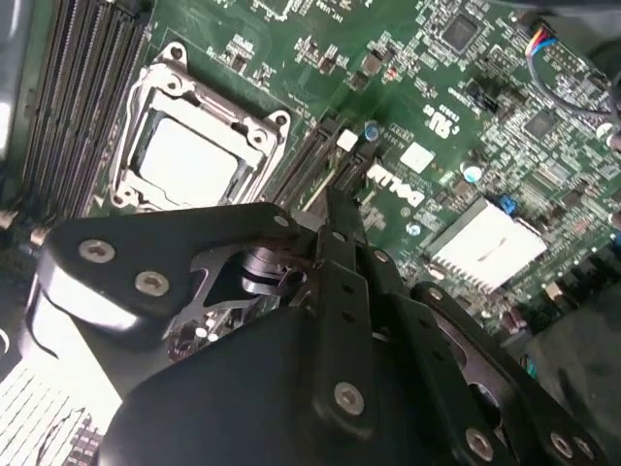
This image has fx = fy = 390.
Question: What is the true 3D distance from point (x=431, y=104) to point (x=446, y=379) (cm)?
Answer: 13.6

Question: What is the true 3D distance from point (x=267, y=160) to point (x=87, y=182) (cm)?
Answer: 10.5

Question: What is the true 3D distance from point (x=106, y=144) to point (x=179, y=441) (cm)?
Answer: 19.0

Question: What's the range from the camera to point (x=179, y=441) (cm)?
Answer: 5.5

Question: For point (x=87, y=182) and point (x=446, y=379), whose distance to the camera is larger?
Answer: point (x=87, y=182)

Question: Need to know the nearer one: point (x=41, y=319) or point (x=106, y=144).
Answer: point (x=41, y=319)

